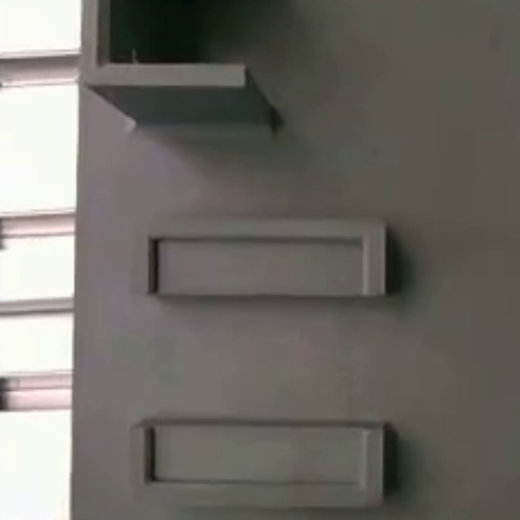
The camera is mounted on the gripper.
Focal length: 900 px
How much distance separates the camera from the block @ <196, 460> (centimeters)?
20.3 centimetres
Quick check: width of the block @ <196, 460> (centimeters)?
1.9 centimetres
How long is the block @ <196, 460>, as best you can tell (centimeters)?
5.6 centimetres
